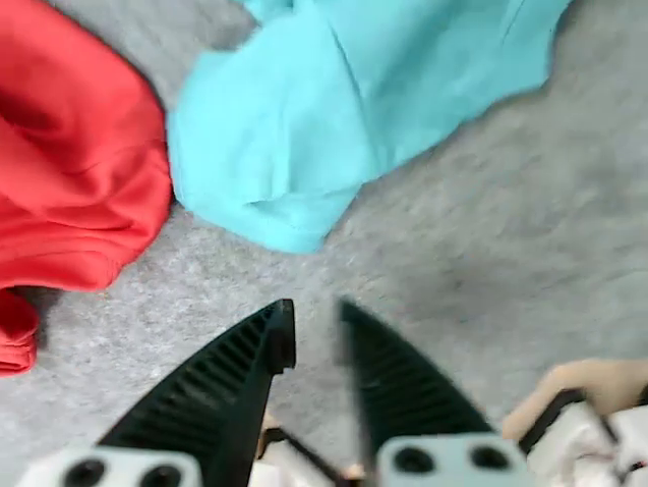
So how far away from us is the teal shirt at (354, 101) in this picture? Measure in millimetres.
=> Its depth is about 189 mm.
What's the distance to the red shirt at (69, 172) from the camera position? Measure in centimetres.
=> About 19.8 cm from the camera.
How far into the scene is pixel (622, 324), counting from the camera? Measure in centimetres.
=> 25.7 cm, roughly.
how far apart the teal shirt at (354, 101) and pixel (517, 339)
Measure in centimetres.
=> approx 16.0 cm
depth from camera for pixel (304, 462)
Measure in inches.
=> It's 10.9 in away.
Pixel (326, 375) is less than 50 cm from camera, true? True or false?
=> True.
